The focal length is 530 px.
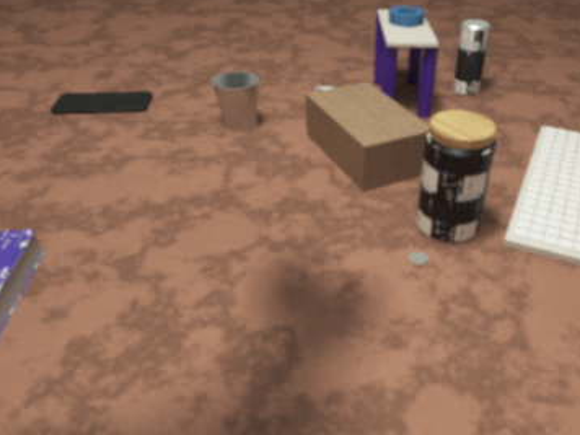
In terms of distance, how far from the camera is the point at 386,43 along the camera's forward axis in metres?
0.878

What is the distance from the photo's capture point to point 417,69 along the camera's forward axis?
1.062 m

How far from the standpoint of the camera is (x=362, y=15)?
1.486m

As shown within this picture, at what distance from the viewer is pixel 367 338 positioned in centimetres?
54.0

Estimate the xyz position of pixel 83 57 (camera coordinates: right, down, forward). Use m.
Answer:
(-0.429, -0.339, 1.244)

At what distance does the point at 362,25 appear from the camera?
4.639 ft

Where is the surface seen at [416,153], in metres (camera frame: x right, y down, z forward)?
(0.188, -0.094, 0.765)

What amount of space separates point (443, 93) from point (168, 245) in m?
0.645

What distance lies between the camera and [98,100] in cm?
103.9

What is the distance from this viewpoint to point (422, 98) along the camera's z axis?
93.6cm

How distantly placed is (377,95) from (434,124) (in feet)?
0.897

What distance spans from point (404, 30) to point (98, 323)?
68.6cm

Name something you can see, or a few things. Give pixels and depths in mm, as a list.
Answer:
- phone [101,103]: 1027 mm
- box [367,134]: 750 mm
- jar [455,175]: 597 mm
- cup [237,100]: 893 mm

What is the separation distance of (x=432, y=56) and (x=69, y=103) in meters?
0.647

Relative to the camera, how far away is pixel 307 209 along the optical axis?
738 millimetres
